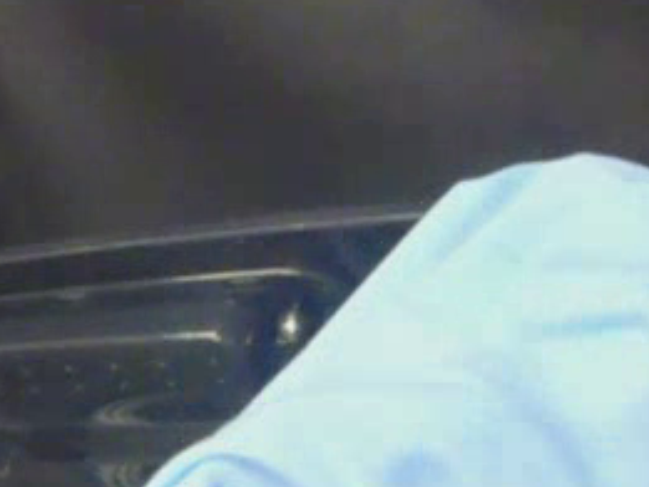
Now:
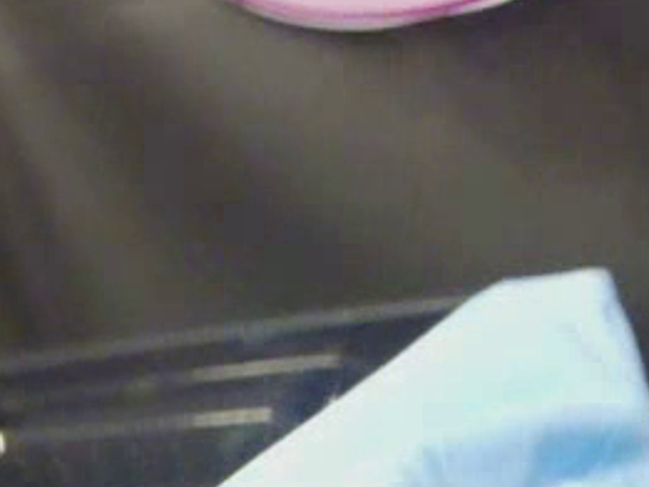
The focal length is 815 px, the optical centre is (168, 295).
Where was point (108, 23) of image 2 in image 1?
out of view
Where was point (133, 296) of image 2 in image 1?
[90, 173]
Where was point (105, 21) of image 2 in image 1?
out of view
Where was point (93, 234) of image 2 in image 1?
[43, 108]
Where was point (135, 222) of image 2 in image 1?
[88, 93]
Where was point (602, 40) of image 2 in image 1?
out of view
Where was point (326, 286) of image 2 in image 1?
[301, 162]
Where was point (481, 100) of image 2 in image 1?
out of view
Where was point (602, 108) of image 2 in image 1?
out of view
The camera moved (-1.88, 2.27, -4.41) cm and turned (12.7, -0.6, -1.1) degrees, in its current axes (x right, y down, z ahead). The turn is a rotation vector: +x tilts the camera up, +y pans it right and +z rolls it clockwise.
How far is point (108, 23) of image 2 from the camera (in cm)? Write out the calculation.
Match in image 1: out of view, so can't triangulate
Estimated depth ~ 46.3 cm
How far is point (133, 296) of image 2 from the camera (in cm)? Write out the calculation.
Match in image 1: (90, 173)
Lens distortion: too large to triangulate
Estimated depth ~ 54.4 cm
